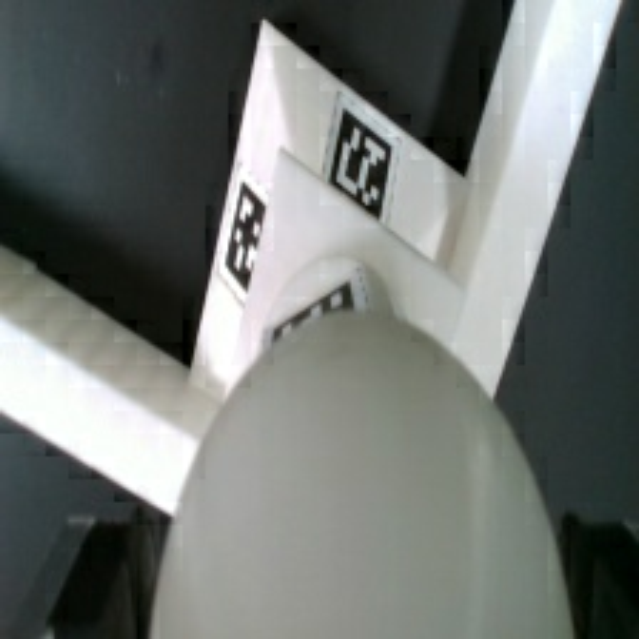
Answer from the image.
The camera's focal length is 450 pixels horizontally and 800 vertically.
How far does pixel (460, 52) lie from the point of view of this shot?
Close to 0.176 metres.
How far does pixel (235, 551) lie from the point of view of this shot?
Close to 0.062 metres.
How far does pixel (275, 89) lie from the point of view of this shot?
Close to 0.160 metres.
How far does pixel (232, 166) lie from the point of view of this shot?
Close to 0.178 metres.
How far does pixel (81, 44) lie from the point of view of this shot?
Close to 0.169 metres.
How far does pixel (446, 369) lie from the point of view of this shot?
Close to 0.059 metres.
